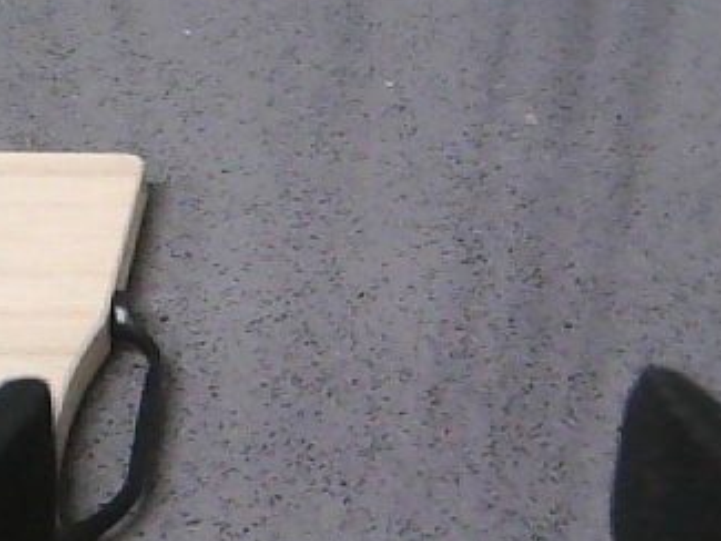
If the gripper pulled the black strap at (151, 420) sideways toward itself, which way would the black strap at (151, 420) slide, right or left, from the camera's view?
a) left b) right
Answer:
b
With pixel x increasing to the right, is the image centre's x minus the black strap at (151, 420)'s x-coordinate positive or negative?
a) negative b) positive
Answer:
b
